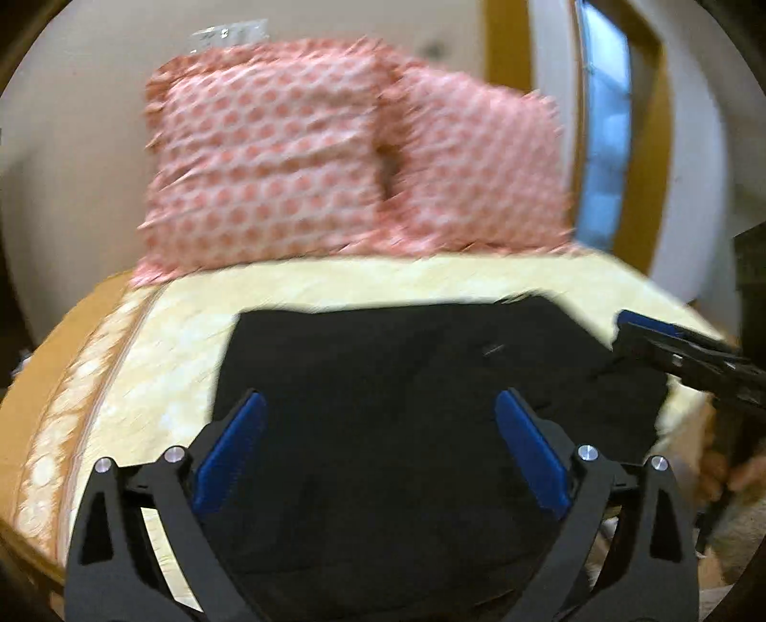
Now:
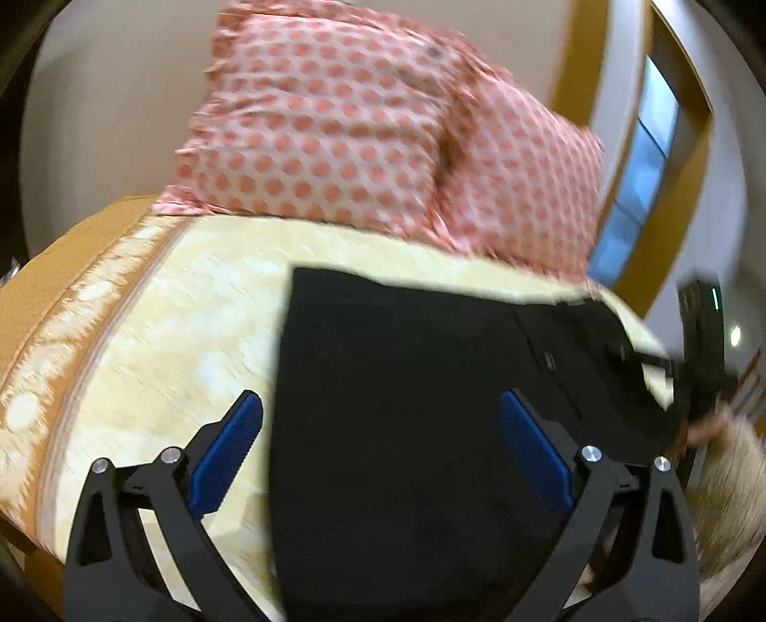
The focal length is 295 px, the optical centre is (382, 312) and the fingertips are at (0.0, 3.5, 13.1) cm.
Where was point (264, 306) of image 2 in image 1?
[215, 356]
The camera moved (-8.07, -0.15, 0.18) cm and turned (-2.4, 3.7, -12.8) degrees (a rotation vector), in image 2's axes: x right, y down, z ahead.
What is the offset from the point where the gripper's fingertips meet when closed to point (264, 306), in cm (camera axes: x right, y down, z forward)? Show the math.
In image 1: (215, 356)
Lens distortion: too large to triangulate
Estimated depth ≈ 24.0 cm
Right of the camera ≈ -10.2 cm
Down from the camera ≈ -0.6 cm
From the fingertips = (right, down, depth) − fingertips = (-10.2, -0.6, 24.0) − (0.0, 3.5, 13.1) = (-10.2, -4.1, 10.9) cm
Between the fingers? no
